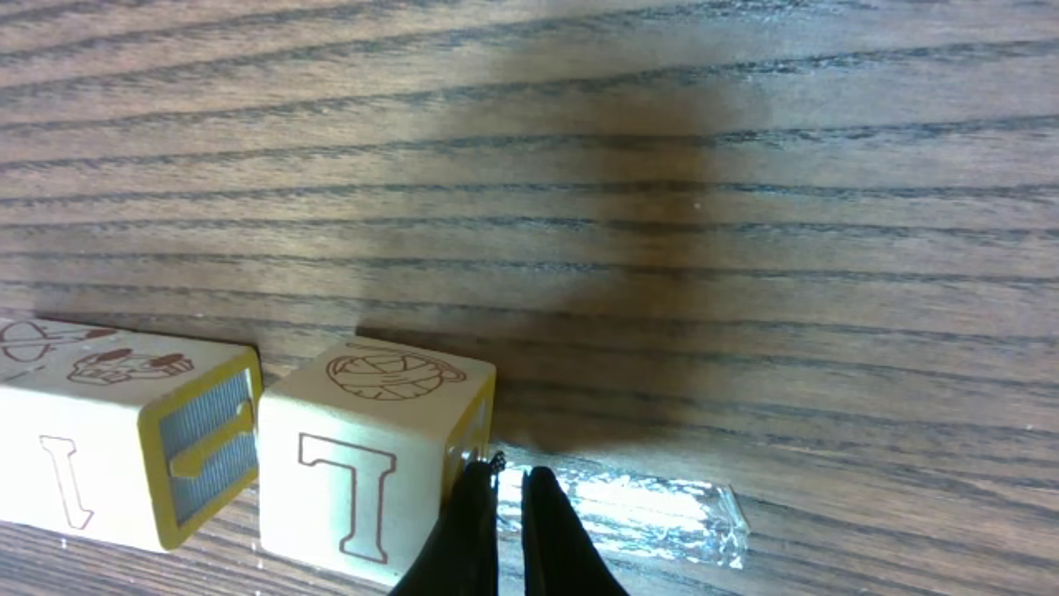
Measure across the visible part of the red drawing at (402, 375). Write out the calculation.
Real span ≈ 2.1 cm
Edge pixels: (328, 366), (448, 382)
Span in pixels = √((448 - 328)² + (382 - 366)²) = 121 px
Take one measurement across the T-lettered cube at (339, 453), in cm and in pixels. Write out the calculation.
Real span ≈ 3.2 cm
Edge pixels: (259, 437), (455, 477)
Span in pixels = √((455 - 259)² + (477 - 437)²) = 200 px
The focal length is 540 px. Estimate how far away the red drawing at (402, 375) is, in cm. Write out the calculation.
Depth = focal length × real span / span in pixels = 540 × 2.1 / 121 = 9.4 cm
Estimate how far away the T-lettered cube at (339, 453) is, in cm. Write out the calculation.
Depth = focal length × real span / span in pixels = 540 × 3.2 / 200 = 8.6 cm
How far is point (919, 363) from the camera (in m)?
0.09
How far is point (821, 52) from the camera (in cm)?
7.9
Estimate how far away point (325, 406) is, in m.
0.08
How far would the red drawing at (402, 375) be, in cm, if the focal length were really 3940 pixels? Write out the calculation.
Depth = focal length × real span / span in pixels = 3940 × 2.1 / 121 = 68.4 cm
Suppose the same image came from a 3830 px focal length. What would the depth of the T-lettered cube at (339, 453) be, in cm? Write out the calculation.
Depth = focal length × real span / span in pixels = 3830 × 3.2 / 200 = 61.3 cm
